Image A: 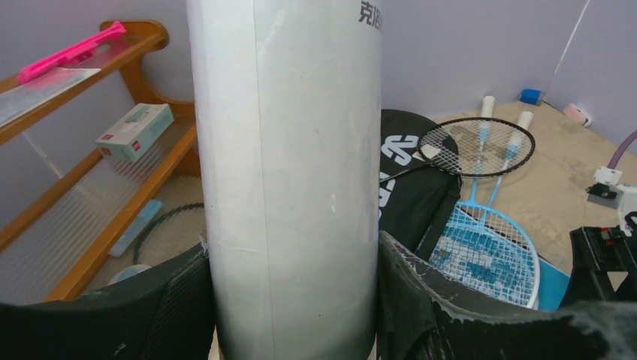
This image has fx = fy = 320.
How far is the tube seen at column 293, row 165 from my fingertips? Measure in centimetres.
approximately 7.0cm
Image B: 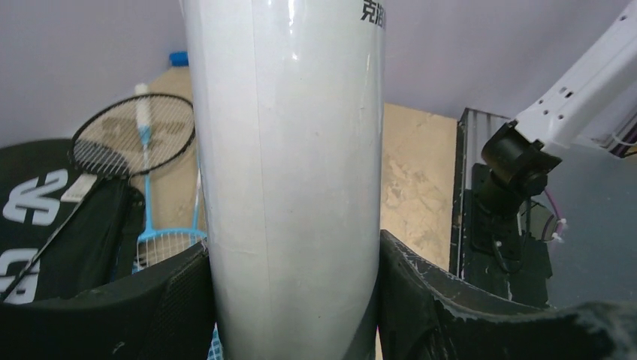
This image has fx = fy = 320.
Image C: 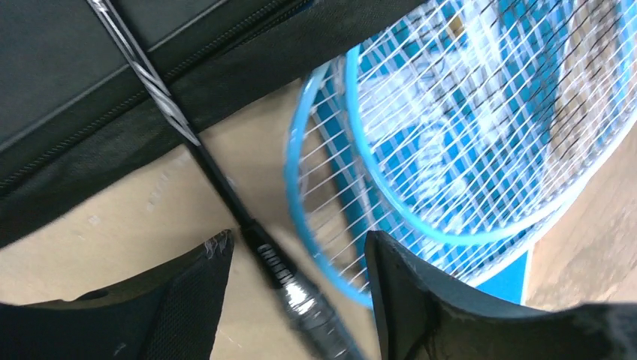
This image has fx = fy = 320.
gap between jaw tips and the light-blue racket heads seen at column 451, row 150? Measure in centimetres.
approximately 9.9cm
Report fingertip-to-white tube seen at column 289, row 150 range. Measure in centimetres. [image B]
approximately 7.3cm
